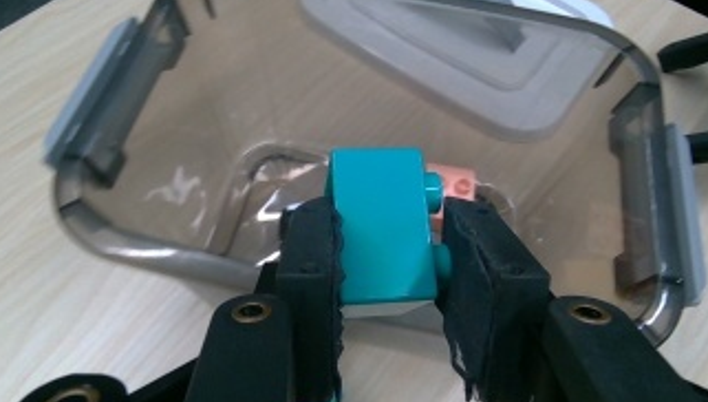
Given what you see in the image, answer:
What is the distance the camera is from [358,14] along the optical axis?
24.9 centimetres

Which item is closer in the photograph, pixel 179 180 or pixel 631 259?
pixel 631 259

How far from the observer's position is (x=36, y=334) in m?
0.279

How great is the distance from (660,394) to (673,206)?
0.164 meters

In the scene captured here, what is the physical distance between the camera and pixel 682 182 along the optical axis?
209 millimetres

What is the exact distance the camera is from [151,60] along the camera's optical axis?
0.229 m

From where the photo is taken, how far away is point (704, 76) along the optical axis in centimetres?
39.3

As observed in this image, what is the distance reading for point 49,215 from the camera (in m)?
0.316

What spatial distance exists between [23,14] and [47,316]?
136.3cm

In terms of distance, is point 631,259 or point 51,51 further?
point 51,51

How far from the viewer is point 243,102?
12.34 inches

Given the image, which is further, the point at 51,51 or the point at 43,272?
the point at 51,51

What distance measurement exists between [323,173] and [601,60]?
18.2 centimetres

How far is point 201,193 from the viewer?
30.3 centimetres

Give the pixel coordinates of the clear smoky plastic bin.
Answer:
(157, 104)

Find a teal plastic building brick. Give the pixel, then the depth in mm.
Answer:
(382, 233), 98 mm

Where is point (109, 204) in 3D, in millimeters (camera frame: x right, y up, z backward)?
(-102, -1, -199)

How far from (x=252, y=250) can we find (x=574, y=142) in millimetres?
203

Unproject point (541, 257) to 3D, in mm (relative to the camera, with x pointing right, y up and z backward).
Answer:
(113, -34, -289)
